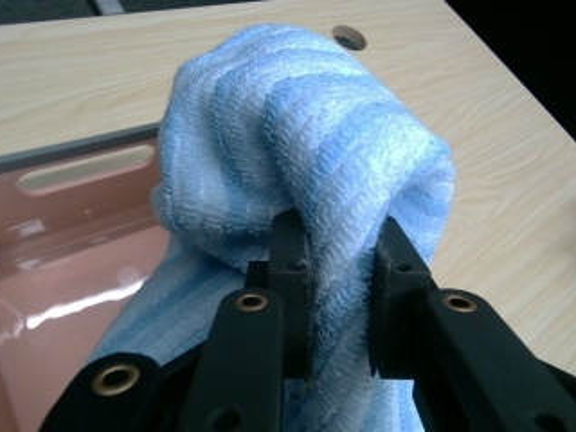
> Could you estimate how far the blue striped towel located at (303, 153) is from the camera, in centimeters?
9.1
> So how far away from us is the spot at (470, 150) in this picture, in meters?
0.481
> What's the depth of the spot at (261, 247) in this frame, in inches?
4.6
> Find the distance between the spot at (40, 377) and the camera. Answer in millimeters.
248
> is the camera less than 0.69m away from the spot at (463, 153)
yes
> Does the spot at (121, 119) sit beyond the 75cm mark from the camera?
no
